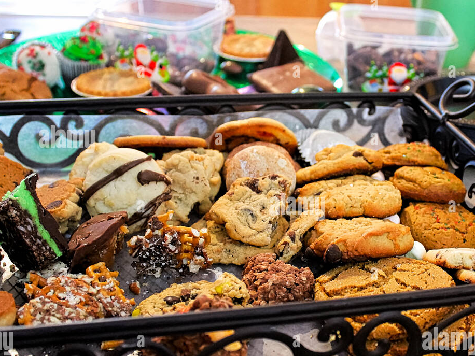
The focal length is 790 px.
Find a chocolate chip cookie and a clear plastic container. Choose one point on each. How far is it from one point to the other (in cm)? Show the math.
Chocolate chip cookie: at (191, 293), depth ≈ 44.1 cm
Clear plastic container: at (165, 26), depth ≈ 67.3 cm
Gap across the image ≈ 21.5 cm
Depth gap = 67.3 - 44.1 = 23.2 cm
Distance = √(gap across the image² + depth gap²) = √(21.5² + 23.2²) = 31.6 cm
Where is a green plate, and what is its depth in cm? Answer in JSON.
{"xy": [67, 92], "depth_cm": 66.7}
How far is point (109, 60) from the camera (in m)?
0.68
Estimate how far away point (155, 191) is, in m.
0.49
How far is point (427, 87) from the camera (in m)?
0.60
